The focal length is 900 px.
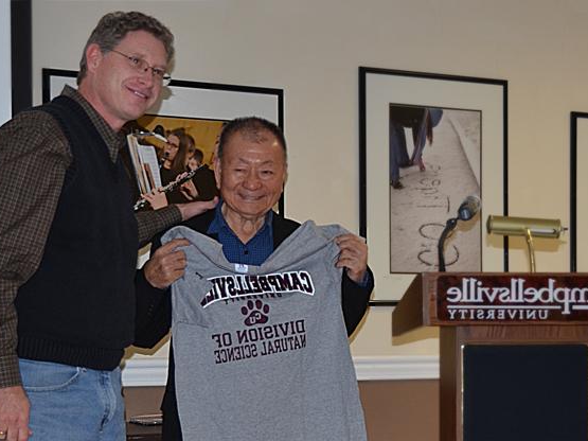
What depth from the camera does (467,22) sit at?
382 centimetres

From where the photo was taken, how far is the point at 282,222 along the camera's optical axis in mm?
2490

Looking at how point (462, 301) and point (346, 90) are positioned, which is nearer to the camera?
point (462, 301)

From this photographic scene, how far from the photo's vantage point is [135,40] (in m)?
2.07

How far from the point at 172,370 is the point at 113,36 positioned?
0.87 meters

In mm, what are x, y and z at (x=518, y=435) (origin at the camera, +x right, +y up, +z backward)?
(565, -539, -2274)

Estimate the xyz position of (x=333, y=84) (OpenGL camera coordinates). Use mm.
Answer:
(155, 539, -3575)

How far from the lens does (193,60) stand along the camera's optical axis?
336 centimetres

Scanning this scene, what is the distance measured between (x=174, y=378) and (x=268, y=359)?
0.25 meters

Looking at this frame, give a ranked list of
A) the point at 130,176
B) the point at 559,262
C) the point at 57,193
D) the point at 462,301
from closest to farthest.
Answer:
1. the point at 57,193
2. the point at 462,301
3. the point at 130,176
4. the point at 559,262

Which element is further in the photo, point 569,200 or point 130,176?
point 569,200

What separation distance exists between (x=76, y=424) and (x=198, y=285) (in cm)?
55

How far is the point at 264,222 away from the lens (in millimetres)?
2470

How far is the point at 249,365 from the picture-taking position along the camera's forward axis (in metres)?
2.29

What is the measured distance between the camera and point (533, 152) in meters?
3.89

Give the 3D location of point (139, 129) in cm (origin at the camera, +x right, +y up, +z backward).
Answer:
(-55, 32, -324)

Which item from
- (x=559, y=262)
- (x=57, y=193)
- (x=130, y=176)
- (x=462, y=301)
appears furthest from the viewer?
(x=559, y=262)

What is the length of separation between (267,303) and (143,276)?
33 cm

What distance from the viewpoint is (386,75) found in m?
3.64

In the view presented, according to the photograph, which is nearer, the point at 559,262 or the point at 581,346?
the point at 581,346

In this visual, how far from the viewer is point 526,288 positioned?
224 centimetres

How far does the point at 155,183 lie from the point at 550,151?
176 centimetres

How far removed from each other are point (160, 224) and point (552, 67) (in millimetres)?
2168
